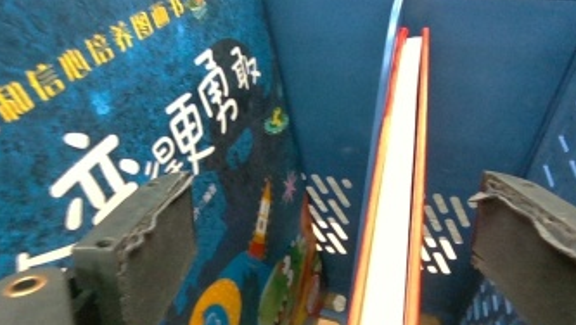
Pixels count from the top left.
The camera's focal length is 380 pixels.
Which is further into the scene, the point at (198, 265) or the blue picture book at (111, 133)? -> point at (198, 265)
Work out which of the point at (405, 265) and the point at (400, 140) is closer to the camera. -> point at (405, 265)
Find the distance between the orange-edged book at (395, 220) and the camera. Answer in cm. Just the number. -> 8.0
Which one is more distant from the lens: the point at (85, 256) or the point at (564, 95)? -> point at (564, 95)
How far from the camera would you say the point at (76, 97) is? Answer in cm. Just the number. -> 9.8
Report the depth value at the point at (0, 114). Answer in cm. Just the number. -> 8.2
In three-dimensional space, how far apart are the blue picture book at (111, 133) and the orange-edged book at (395, 220)? Answer in cm. Just the number. -> 8.2
Please give distance of the point at (400, 140) from the point at (564, 95). Answer in cm. Just the number. -> 12.1
